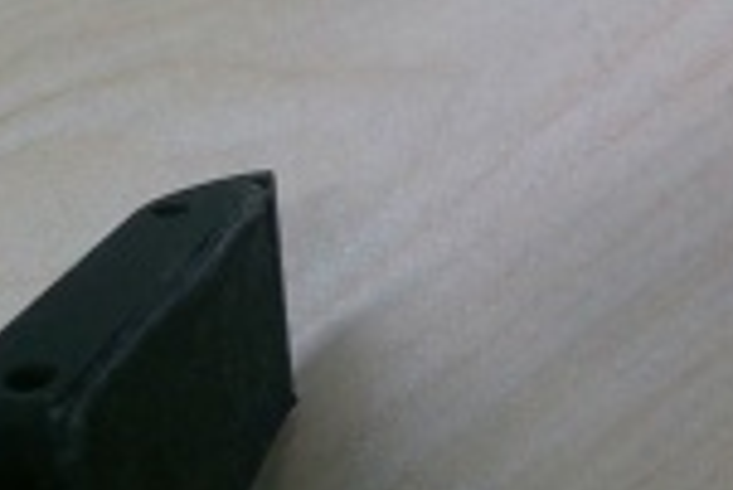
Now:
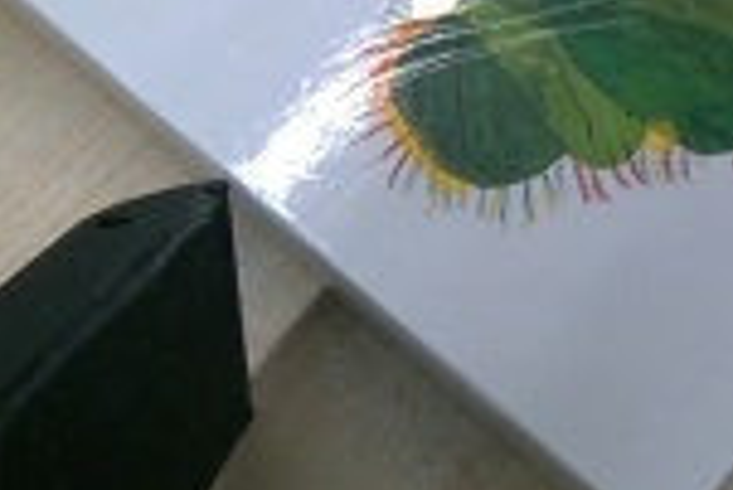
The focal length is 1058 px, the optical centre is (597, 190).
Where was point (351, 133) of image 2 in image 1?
out of view
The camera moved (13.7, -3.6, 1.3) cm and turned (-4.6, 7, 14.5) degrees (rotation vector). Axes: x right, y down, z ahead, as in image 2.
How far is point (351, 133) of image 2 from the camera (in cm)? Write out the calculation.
Match in image 1: out of view, so can't triangulate
Estimated depth ~ 9.2 cm
